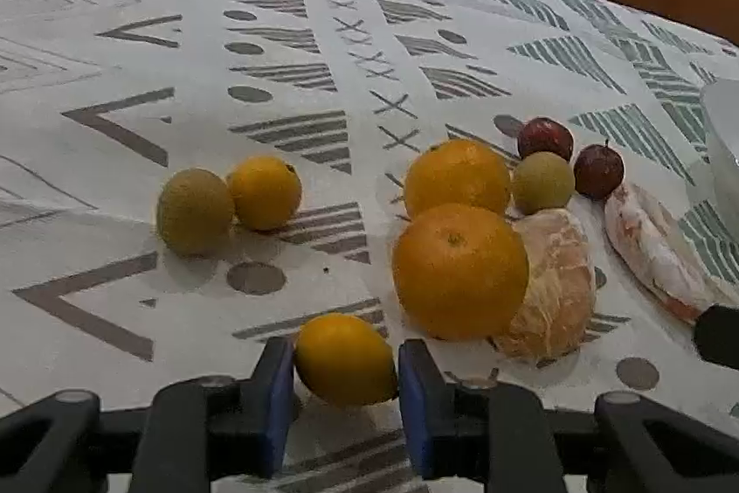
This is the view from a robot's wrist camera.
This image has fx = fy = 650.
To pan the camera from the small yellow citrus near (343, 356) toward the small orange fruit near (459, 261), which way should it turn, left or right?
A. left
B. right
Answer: B
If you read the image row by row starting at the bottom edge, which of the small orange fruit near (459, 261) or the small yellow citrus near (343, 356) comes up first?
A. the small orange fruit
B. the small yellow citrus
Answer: B
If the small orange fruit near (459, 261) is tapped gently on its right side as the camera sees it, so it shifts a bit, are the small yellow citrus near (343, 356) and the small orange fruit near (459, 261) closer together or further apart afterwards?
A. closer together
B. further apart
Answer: A
